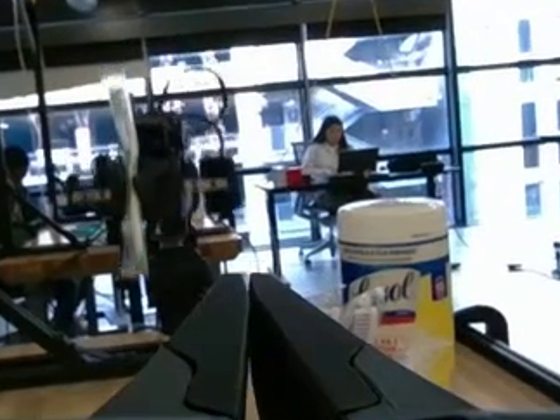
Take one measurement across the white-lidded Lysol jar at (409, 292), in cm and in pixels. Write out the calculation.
True span: about 9.9 cm
Edges: (341, 294), (449, 291)
Span in the image = sqrt((449 - 341)^2 + (294 - 291)^2) = 108 px
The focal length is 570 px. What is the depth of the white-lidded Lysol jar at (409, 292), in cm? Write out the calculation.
Depth = focal length * true span / span in the image = 570 * 9.9 / 108 = 52.2 cm
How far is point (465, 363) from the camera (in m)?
0.666
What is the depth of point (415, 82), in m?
4.507
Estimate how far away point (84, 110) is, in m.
4.405
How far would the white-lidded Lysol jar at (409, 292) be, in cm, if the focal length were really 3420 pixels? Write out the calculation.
Depth = focal length * true span / span in the image = 3420 * 9.9 / 108 = 313.5 cm
